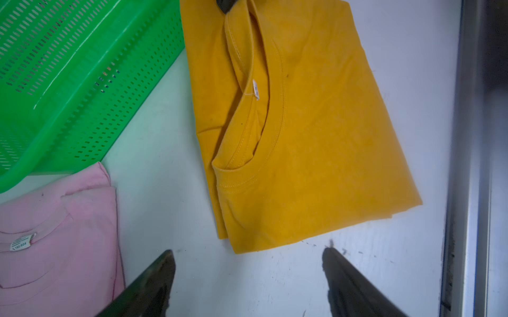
Q: Must the jaws be moved left so they line up with the basket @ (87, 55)? Write 1 for yes and 0 for no.
A: 1
Q: Work out how far the gripper fingertips are from the pink t-shirt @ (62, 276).
A: 289mm
Q: What's the fingertip-to-target distance if the target is the sticker @ (256, 93)?
A: 131mm
Q: How much left-right adjustment before the fingers are lined up with the yellow cloth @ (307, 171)?
A: 63mm to the right
Q: Approach-axis distance from fingertips to the yellow cloth, please.
A: 108mm
